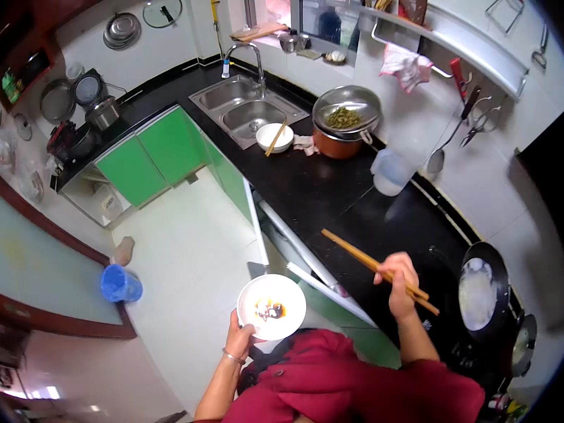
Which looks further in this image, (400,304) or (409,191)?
(409,191)

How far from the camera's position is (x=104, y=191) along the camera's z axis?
1.37 meters

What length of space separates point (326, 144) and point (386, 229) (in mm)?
416

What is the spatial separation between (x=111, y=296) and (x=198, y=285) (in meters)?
0.64

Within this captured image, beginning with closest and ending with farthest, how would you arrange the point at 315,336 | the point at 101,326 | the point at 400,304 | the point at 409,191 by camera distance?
1. the point at 400,304
2. the point at 315,336
3. the point at 409,191
4. the point at 101,326

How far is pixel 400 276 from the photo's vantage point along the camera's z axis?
10.74 inches

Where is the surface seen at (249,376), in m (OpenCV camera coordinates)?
(-0.075, 0.418, 0.425)

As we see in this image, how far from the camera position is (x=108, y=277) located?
1053mm

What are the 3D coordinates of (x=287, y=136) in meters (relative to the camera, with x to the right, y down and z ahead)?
(0.025, -0.316, 0.878)

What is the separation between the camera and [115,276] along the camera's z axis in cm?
108.6

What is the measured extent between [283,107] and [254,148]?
14.28 inches

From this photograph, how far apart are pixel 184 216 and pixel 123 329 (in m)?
1.03

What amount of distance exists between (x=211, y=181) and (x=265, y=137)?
1066 millimetres

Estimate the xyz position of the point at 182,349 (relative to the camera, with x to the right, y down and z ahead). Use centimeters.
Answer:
(-61.5, 88.6, 106.3)

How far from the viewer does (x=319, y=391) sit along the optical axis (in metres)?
0.20

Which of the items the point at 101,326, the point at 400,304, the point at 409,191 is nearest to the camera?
the point at 400,304

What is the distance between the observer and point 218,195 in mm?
1719

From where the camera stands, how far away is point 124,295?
1.06 m

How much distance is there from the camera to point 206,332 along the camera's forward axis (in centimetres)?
113.8

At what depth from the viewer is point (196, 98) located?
115.2 centimetres

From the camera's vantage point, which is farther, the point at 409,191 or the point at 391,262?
the point at 409,191

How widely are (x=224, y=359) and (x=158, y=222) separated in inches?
59.57

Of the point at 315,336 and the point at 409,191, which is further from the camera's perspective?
the point at 409,191
